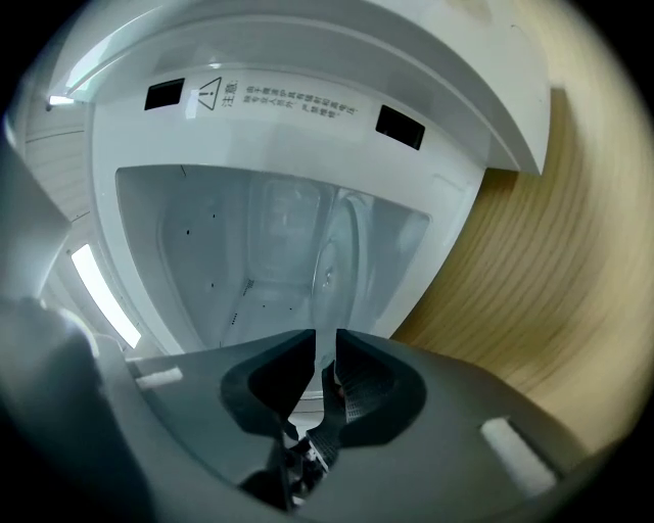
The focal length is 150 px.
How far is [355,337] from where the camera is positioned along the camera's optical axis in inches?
3.47

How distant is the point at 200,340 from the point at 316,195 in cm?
32.6

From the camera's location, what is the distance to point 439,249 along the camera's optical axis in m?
0.079

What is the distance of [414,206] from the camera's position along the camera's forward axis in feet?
0.210

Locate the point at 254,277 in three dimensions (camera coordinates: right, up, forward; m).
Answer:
(-0.192, -0.047, 0.384)

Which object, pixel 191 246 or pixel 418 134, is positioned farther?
pixel 191 246

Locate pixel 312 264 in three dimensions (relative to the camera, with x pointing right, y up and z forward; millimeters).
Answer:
(-40, -12, 395)

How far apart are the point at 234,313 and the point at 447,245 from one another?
0.365 m

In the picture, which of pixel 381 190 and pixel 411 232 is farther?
pixel 411 232

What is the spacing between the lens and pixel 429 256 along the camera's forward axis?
0.081m

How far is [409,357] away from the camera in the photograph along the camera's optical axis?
63mm

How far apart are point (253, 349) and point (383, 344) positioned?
7.0 cm

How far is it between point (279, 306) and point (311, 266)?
130 millimetres

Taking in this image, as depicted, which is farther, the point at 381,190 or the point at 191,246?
the point at 191,246

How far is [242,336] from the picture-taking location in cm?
26.4

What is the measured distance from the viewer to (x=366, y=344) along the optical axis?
78mm

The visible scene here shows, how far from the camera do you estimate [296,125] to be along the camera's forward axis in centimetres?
4.3
